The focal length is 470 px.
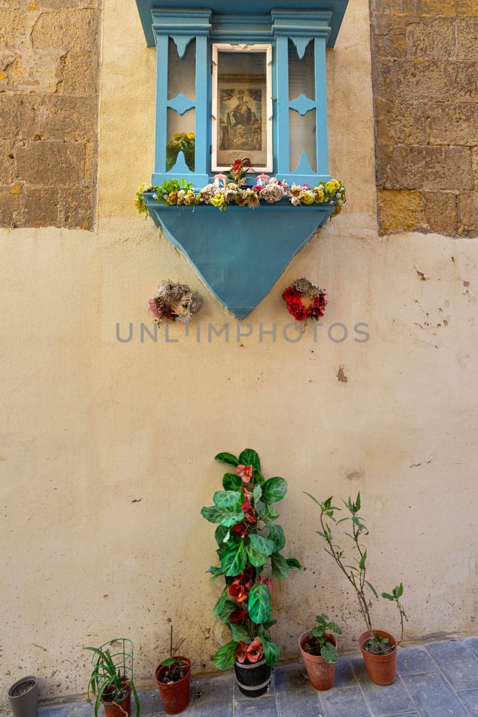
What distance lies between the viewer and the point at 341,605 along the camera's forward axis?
235 centimetres

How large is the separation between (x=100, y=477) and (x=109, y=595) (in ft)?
1.80

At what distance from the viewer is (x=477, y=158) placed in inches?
96.5

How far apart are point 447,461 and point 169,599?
154 cm

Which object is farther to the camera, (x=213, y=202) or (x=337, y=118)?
(x=337, y=118)

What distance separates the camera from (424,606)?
2401 mm

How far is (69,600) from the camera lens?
7.46 feet

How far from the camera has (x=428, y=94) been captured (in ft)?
8.02

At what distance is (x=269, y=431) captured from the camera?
7.67 feet

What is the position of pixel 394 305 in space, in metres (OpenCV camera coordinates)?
(0.81, -0.28, 2.41)

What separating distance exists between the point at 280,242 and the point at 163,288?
0.59 m

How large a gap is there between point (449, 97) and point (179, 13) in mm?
1476

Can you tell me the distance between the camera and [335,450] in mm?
2364

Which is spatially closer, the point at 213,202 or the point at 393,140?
the point at 213,202

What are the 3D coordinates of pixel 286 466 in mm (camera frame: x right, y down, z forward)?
(236, 526, 2344)

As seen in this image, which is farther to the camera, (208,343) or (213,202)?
(208,343)

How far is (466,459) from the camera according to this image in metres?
2.44

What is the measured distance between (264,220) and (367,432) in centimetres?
117

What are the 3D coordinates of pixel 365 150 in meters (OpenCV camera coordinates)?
(0.67, -1.10, 2.40)

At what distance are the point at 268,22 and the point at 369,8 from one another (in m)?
0.75

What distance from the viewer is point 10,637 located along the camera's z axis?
2.26 m
